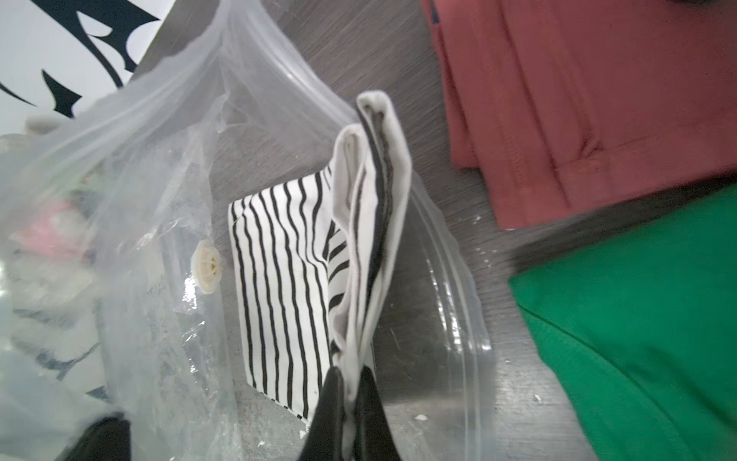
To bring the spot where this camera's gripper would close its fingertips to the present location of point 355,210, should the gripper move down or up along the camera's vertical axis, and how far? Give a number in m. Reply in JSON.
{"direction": "up", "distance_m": 0.058}

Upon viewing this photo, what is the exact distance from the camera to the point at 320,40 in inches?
8.78

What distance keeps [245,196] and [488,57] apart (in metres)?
0.251

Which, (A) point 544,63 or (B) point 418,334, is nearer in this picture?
(A) point 544,63

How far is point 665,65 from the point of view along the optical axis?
0.114 metres

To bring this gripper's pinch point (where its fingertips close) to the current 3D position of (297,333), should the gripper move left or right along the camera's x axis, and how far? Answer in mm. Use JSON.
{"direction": "left", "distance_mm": 57}

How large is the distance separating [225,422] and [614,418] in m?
0.383

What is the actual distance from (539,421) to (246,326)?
0.880ft

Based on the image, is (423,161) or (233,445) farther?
(233,445)

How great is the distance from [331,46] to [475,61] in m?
0.127

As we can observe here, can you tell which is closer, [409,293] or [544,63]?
[544,63]

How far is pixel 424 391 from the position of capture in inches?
7.56

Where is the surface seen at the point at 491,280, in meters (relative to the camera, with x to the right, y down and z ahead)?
(0.084, 0.029, 0.164)

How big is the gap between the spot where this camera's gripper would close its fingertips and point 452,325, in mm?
105

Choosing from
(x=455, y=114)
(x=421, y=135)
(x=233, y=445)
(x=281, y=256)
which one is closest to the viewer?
(x=455, y=114)

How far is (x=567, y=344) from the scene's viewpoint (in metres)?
0.129

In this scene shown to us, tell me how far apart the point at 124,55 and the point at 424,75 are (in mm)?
508

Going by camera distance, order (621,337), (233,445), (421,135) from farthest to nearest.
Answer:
(233,445) > (421,135) > (621,337)

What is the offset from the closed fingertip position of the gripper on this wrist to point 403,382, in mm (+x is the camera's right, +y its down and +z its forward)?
(34, 59, 106)

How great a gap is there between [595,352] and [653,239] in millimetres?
55

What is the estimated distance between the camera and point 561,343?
0.131 m

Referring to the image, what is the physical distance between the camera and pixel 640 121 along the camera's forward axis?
4.69 inches

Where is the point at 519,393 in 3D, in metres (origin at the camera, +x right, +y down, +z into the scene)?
(0.099, 0.093, 0.159)

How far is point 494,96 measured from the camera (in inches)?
5.68

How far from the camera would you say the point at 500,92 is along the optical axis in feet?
0.470

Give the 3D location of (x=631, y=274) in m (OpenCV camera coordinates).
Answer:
(0.126, 0.018, 0.119)

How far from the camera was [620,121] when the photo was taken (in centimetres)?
12.3
